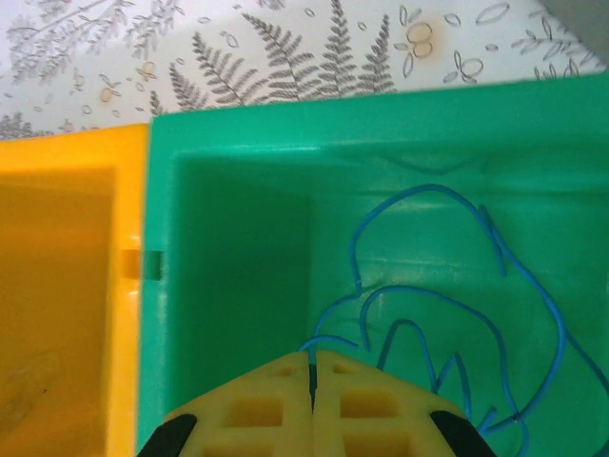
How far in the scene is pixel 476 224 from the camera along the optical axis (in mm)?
127

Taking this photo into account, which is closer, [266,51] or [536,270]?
[536,270]

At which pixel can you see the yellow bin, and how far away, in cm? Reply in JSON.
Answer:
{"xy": [67, 153], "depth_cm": 10.3}

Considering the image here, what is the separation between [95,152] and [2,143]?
4.4 cm

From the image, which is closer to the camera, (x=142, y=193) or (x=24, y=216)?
(x=142, y=193)

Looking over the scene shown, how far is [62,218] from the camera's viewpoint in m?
0.178

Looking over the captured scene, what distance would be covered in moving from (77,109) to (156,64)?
66mm

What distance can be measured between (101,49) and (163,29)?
48mm

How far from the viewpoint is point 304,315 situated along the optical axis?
148 mm

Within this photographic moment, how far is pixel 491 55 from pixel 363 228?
7.5 centimetres

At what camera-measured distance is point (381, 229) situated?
14.0 centimetres

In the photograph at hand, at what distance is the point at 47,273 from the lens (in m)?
0.174

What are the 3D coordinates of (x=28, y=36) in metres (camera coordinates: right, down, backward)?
(-0.185, -0.127, -0.243)

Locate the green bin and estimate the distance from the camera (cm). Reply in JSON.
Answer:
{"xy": [381, 106], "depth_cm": 6.5}

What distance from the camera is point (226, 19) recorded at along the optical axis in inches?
6.93

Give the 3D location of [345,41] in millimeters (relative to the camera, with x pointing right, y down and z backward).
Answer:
(16, -76, -151)

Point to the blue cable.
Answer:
(428, 187)

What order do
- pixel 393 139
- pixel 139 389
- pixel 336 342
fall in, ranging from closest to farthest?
pixel 393 139
pixel 139 389
pixel 336 342

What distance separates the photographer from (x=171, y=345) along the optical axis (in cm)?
8.5

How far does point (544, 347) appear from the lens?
4.64 inches
